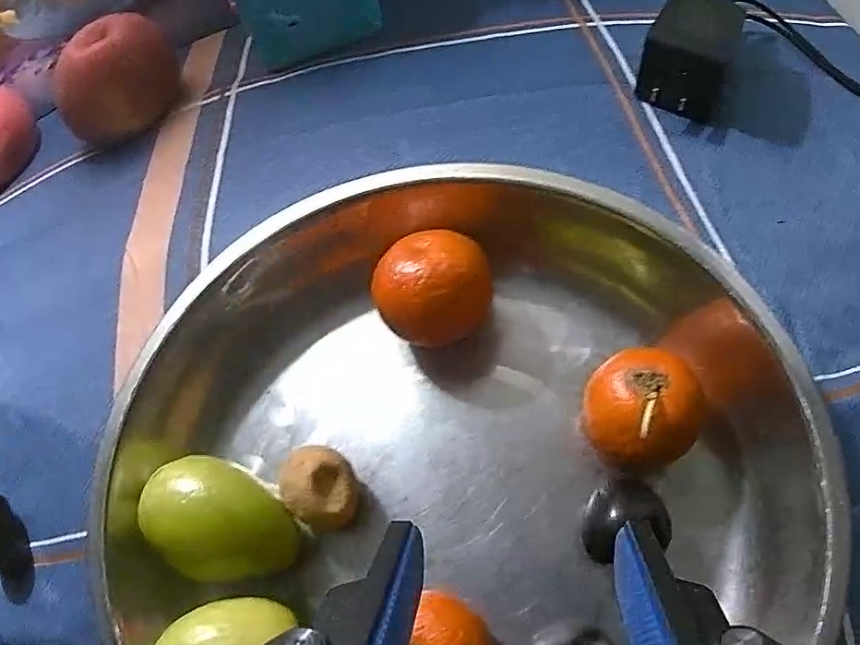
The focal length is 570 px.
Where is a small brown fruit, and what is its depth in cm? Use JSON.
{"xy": [320, 488], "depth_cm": 15.9}
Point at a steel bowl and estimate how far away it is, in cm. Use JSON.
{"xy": [794, 358], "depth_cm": 15.7}
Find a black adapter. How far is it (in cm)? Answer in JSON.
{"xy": [686, 53], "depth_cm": 20.2}
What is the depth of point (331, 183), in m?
0.219
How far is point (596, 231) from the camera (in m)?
0.182
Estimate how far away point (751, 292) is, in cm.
16.5
